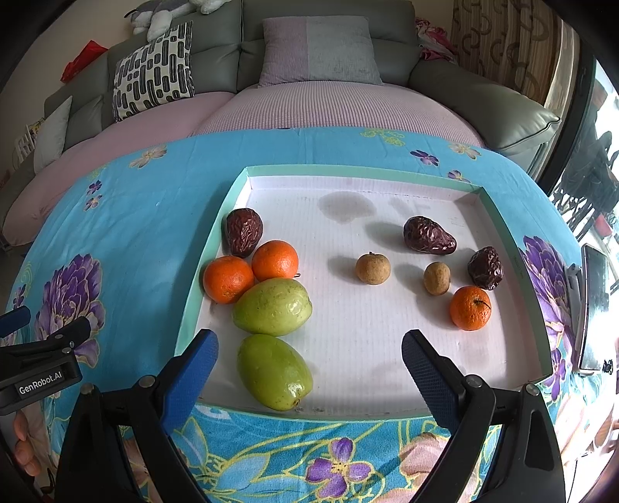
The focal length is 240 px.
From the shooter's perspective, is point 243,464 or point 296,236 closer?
point 243,464

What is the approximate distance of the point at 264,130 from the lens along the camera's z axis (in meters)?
0.38

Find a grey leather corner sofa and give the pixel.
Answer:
(483, 101)

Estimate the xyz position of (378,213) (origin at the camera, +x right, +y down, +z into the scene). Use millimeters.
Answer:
(74, -56, 239)

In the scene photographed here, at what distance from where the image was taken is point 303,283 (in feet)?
0.64

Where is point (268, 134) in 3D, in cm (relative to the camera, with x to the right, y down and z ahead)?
(-6.9, -22.8, 36.2)

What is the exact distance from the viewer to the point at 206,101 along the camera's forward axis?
62.7 centimetres

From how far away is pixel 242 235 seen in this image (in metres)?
0.19

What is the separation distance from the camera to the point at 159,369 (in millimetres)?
149

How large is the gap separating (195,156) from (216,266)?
27.4 cm

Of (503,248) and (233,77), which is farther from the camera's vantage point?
(233,77)

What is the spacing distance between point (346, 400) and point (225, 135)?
43.7cm

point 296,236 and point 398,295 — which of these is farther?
point 296,236

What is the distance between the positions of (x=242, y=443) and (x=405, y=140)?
465mm

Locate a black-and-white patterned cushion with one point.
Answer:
(154,73)

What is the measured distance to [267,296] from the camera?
14.7cm

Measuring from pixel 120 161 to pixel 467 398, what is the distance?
24.14 inches

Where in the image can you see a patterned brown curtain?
[499,42]

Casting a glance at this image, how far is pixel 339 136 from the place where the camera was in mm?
351

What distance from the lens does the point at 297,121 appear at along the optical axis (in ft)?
1.37
